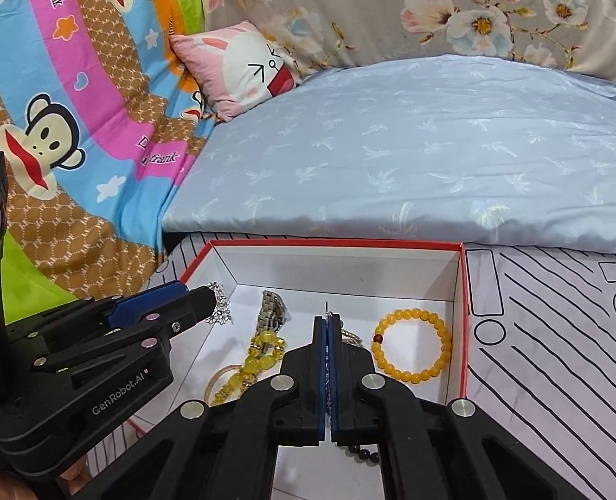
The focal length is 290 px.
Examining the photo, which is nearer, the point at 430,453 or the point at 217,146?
the point at 430,453

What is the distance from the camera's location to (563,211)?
0.653ft

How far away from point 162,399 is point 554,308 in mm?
361

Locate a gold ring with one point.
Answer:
[208, 387]

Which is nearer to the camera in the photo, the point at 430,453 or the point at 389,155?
the point at 430,453

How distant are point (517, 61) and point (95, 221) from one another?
3.939 ft

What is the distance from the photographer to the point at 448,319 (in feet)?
0.67

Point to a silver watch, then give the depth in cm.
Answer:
(271, 310), 23.8 cm

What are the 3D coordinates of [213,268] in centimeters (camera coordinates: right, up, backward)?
(-9.5, -1.8, -27.8)

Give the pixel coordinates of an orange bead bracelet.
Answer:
(412, 344)

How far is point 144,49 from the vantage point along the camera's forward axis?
1.680 ft

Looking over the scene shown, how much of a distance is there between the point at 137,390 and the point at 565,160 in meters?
0.47

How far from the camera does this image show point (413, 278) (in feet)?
0.70

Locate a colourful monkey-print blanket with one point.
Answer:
(57, 97)

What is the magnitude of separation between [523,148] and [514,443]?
402 millimetres

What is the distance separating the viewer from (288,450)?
6.56 inches

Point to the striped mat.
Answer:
(581,338)

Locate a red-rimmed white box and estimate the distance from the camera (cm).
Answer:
[463,296], 15.2 cm

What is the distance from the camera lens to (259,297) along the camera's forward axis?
0.940ft

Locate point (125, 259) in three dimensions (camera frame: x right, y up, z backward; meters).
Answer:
(-0.311, -0.014, -0.417)

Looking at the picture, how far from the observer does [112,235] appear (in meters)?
0.40

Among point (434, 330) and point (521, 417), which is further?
point (434, 330)

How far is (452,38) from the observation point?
64.4cm
